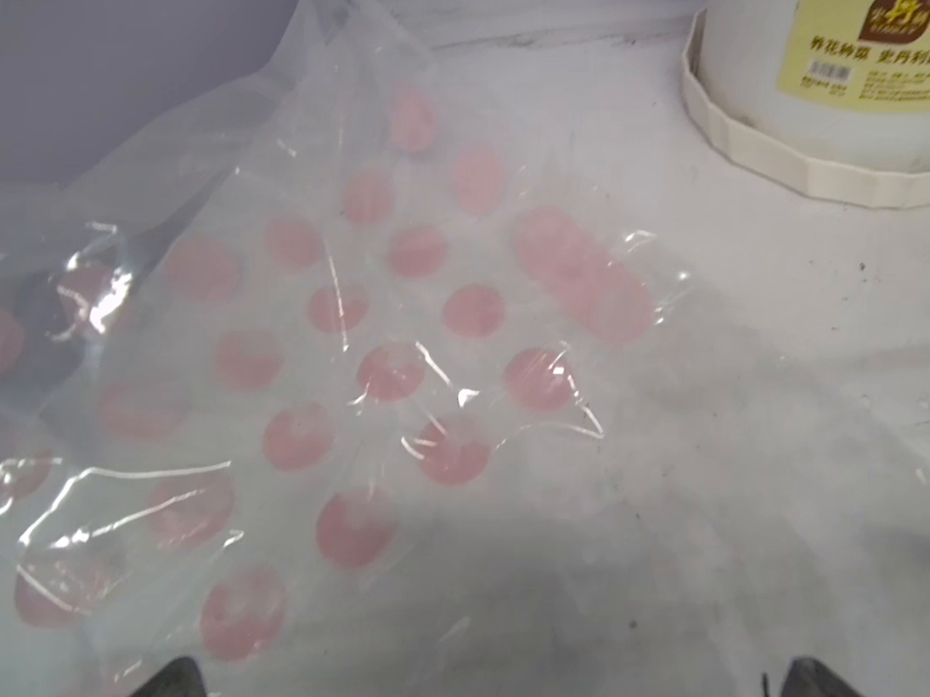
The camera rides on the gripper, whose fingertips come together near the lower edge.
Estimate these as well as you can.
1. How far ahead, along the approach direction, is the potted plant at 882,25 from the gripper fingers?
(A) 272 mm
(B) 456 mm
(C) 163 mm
(C)
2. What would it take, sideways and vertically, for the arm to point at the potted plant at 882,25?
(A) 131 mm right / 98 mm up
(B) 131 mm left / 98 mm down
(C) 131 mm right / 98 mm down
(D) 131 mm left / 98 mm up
(A)
